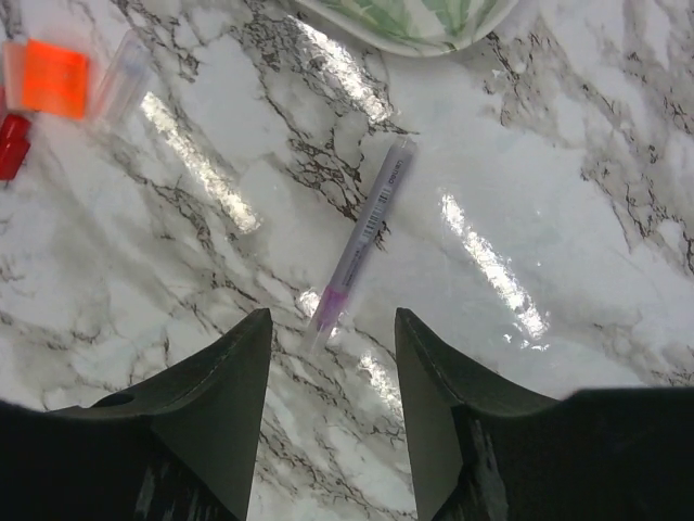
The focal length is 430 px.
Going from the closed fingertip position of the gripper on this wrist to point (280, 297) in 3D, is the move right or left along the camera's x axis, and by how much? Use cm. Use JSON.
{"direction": "left", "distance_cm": 3.1}

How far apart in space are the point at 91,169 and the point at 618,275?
0.272 meters

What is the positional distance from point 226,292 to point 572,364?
0.612ft

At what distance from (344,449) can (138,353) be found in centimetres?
13.2

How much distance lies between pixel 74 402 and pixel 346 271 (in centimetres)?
19.1

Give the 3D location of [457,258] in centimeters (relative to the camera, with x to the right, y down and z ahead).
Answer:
(5.3, -0.2, 21.3)

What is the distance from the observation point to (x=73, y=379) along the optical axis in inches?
9.97

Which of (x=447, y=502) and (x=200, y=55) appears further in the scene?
(x=200, y=55)

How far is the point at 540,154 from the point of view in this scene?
19.7 cm

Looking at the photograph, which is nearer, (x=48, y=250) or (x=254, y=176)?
(x=254, y=176)

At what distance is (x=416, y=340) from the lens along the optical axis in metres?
0.111

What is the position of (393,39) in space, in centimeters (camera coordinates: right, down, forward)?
(1.8, -9.4, 17.9)

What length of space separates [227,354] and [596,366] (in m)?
0.200

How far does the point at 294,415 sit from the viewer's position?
0.803 feet

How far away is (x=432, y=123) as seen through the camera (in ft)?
0.648

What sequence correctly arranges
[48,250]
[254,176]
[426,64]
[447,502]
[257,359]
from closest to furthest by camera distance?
[447,502], [257,359], [426,64], [254,176], [48,250]

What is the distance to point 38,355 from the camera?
9.90 inches

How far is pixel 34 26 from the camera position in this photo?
0.203m

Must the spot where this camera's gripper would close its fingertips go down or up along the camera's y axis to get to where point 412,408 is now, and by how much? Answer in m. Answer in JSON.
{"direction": "down", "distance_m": 0.019}

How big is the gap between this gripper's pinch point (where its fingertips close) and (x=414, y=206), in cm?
8.4

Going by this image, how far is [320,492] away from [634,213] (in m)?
0.231

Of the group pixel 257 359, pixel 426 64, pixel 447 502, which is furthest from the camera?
pixel 426 64

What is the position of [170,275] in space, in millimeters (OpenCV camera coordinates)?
(-97, 7, 230)

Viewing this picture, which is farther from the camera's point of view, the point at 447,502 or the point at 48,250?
the point at 48,250

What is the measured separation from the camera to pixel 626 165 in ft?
0.638

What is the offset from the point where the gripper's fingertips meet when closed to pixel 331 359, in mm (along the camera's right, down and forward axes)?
(-4, 33, 84)

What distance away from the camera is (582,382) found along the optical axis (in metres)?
0.223
